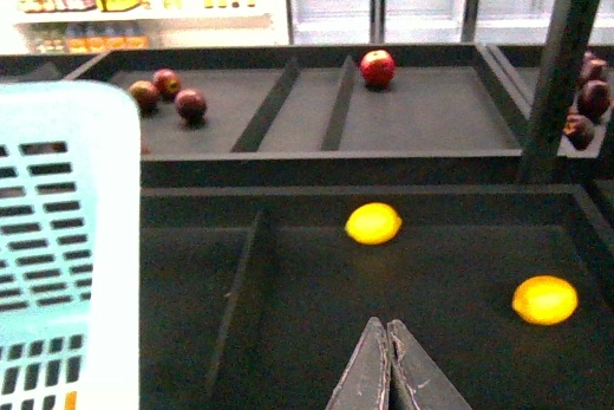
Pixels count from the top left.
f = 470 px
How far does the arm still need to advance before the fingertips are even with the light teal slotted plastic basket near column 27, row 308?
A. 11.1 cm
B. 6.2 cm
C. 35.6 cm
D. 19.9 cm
D
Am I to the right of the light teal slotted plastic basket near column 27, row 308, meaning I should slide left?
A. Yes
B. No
A
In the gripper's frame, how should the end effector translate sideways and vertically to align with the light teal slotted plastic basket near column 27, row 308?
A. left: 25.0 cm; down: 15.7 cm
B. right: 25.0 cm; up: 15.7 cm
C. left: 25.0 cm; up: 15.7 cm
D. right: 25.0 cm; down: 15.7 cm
A
